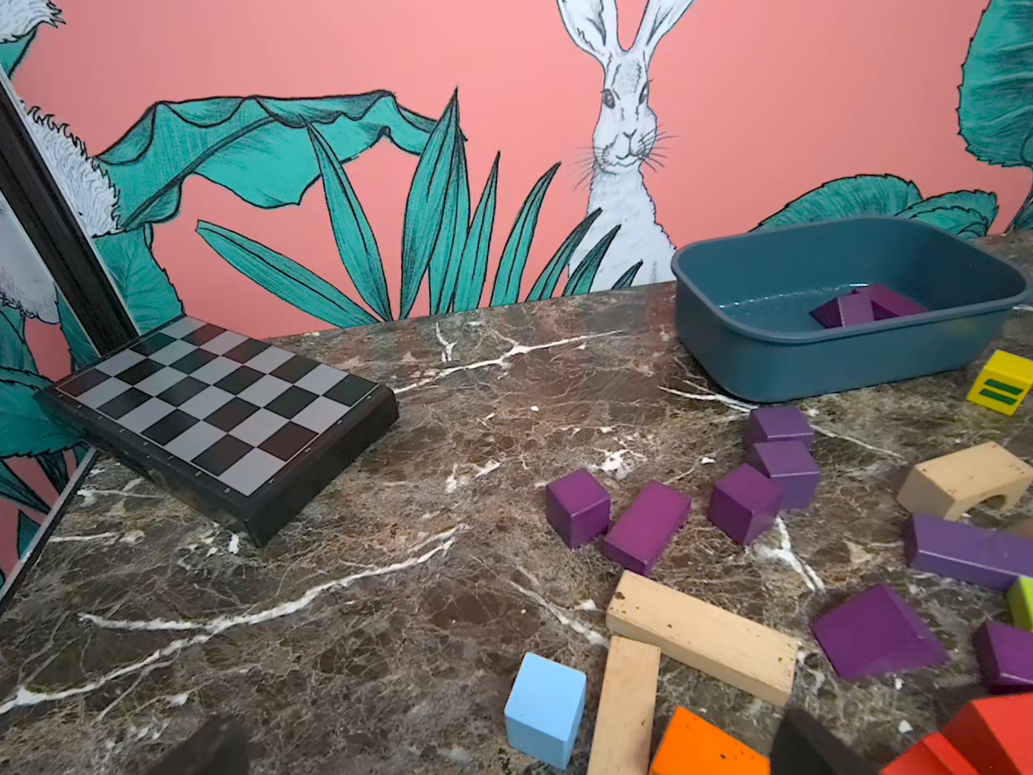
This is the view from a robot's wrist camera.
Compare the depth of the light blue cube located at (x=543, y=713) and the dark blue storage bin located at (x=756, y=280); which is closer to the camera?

the light blue cube

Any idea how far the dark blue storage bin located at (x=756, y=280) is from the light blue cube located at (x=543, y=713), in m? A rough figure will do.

about 0.43 m

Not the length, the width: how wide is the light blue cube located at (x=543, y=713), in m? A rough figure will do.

about 0.03 m

